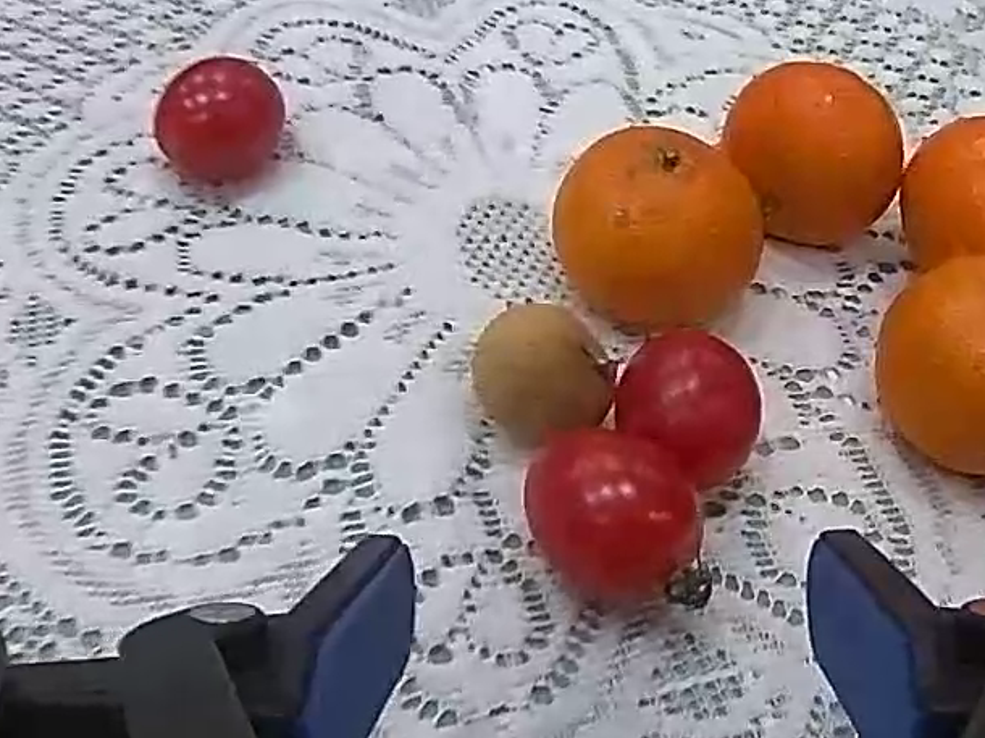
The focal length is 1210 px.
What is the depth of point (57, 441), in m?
0.220
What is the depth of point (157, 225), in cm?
27.0
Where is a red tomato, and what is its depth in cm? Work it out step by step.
Pixel: (612, 511)
Opposite edges: (544, 445), (677, 579)
Span in pixels = sqrt((677 - 544)^2 + (579 - 445)^2) = 189 px
True span ≈ 3.3 cm
Distance = focal length * true span / span in pixels = 1210 * 3.3 / 189 = 21.1 cm
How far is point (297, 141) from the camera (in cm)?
30.0
